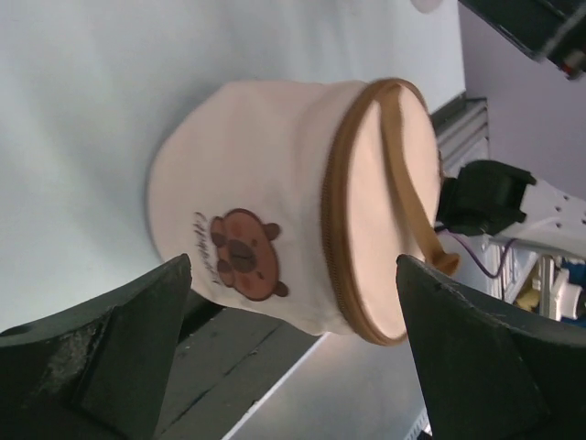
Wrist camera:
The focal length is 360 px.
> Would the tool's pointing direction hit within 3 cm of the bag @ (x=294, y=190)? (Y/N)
Y
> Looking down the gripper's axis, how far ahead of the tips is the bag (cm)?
about 5.5 cm
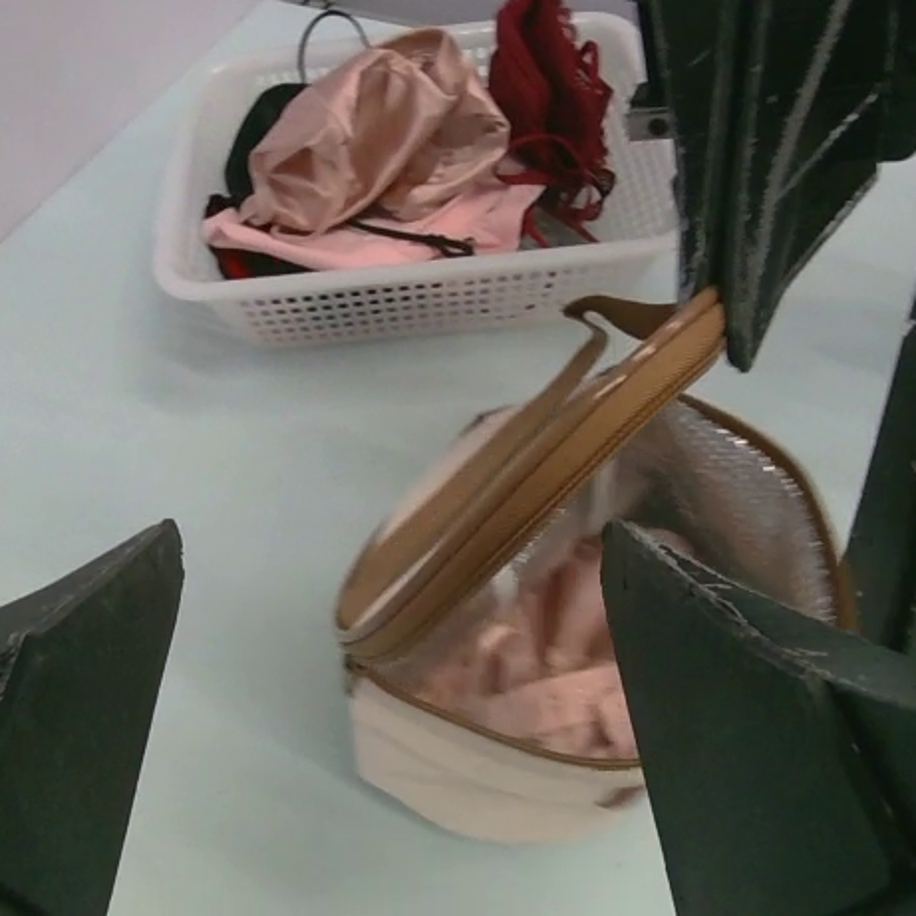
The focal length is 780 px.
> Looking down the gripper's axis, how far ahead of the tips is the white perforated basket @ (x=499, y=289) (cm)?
about 32.0 cm
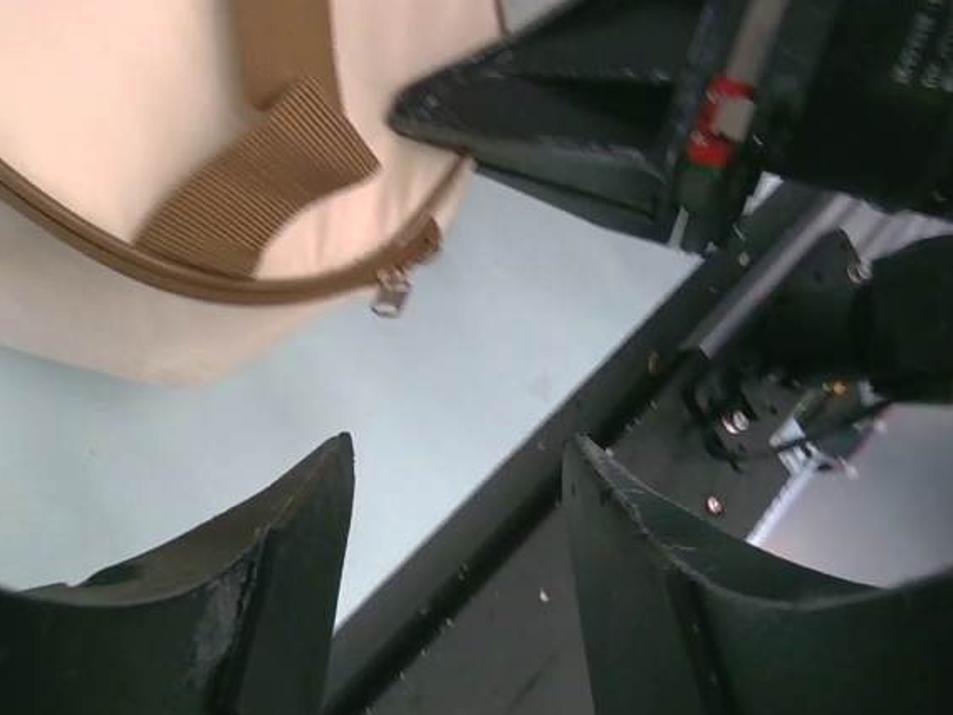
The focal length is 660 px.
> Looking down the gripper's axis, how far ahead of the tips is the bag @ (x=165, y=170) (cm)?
about 4.6 cm
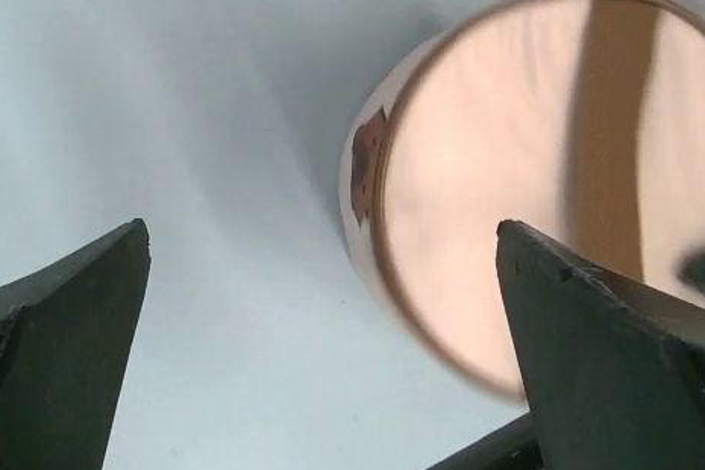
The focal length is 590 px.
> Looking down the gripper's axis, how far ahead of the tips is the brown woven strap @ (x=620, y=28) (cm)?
about 9.7 cm
